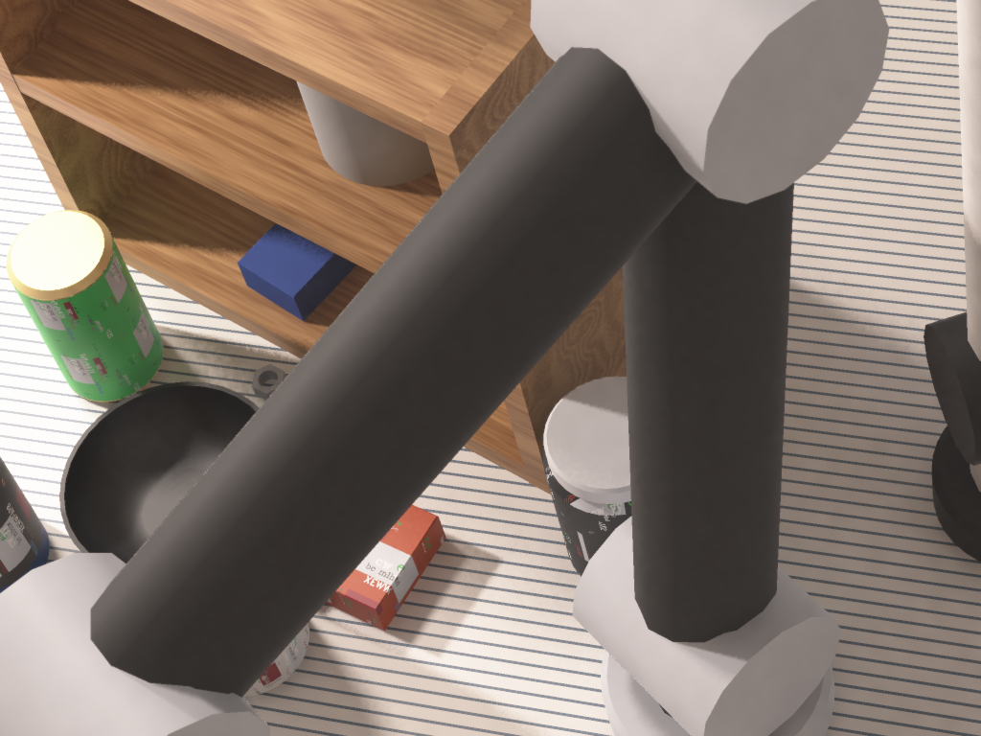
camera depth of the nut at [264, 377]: 1.6 meters.
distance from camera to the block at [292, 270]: 1.6 meters.
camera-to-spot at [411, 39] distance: 1.3 meters.
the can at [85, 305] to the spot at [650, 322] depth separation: 0.4 meters.
